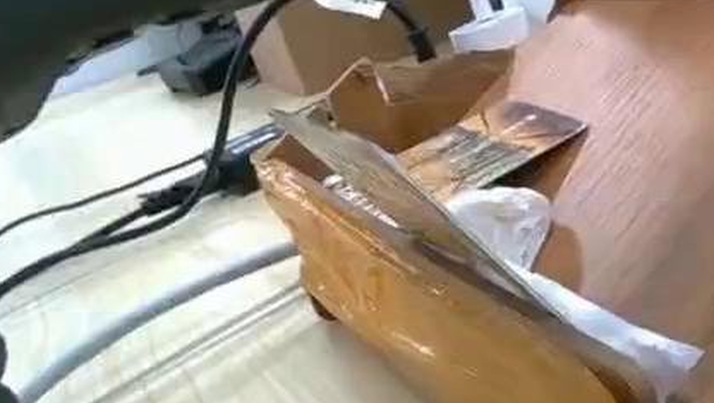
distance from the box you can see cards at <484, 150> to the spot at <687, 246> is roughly 87 millimeters
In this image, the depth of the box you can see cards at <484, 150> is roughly 242 millimeters.
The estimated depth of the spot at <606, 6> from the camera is 273 millimeters.
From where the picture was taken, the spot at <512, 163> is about 226 millimeters away.
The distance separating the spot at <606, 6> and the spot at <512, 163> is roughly 92 millimeters.
